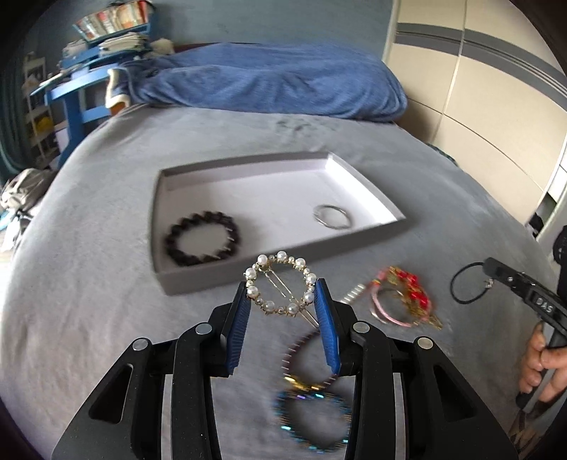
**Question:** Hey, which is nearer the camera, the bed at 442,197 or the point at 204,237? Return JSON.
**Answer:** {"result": "point at 204,237"}

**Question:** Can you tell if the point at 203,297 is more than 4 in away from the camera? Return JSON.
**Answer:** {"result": true}

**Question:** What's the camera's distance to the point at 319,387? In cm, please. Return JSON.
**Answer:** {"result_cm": 13.4}

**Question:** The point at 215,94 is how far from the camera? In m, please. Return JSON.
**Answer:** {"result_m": 0.715}

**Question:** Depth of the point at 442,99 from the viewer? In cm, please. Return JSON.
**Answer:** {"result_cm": 98.7}

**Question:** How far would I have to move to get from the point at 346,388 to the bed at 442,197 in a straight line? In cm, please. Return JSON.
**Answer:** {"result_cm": 47.2}

